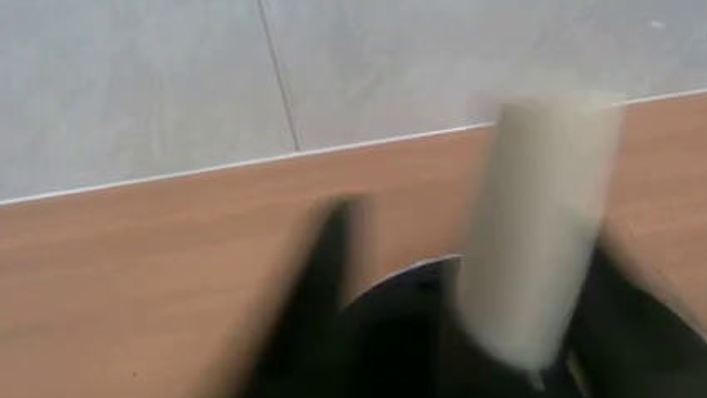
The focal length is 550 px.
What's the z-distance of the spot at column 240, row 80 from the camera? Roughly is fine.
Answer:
67cm
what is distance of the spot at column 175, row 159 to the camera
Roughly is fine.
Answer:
72cm
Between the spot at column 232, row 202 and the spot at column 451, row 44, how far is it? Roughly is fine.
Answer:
32cm
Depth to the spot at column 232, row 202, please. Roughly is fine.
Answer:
63cm
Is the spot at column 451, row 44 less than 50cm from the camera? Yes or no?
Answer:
no
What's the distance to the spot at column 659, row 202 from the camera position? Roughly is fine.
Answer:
52cm
